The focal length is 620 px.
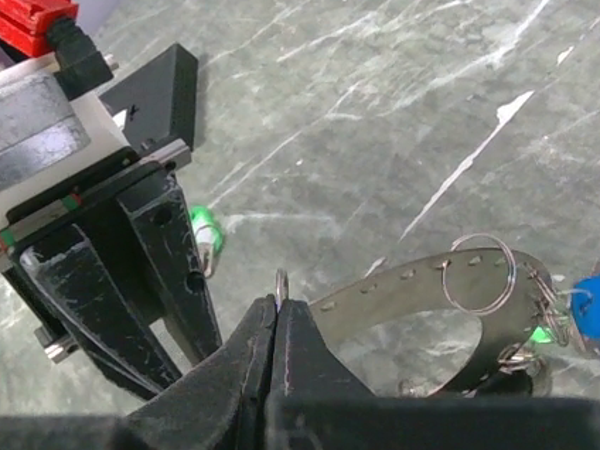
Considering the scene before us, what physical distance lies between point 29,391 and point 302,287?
0.27 meters

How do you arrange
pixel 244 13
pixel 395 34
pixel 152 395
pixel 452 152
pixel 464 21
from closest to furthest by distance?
pixel 152 395 → pixel 452 152 → pixel 464 21 → pixel 395 34 → pixel 244 13

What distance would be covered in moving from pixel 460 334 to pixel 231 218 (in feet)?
0.62

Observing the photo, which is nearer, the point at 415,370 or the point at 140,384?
the point at 140,384

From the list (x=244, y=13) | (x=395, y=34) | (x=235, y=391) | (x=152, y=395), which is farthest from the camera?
(x=244, y=13)

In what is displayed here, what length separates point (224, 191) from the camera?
0.43 m

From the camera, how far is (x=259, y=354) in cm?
10.3

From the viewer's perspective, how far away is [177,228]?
0.734 feet

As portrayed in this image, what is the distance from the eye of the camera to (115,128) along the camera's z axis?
0.727ft

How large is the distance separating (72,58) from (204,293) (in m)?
0.10

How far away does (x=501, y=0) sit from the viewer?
0.35m

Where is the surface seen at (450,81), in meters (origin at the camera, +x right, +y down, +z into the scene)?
(0.086, -0.082, 0.350)

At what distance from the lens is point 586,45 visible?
30.7 cm

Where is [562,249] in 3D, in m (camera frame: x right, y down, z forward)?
(0.117, 0.011, 0.272)

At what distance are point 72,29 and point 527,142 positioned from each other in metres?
0.22

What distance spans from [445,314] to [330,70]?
20.0 cm

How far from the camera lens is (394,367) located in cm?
29.8

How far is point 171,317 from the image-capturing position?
23.8 cm

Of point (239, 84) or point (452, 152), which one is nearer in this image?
point (452, 152)

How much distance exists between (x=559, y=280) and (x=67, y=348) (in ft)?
0.71

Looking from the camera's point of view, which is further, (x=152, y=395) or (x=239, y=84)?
(x=239, y=84)

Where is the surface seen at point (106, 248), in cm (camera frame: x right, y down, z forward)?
(-7.1, 0.9, 22.7)

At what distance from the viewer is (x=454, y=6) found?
37.2 cm
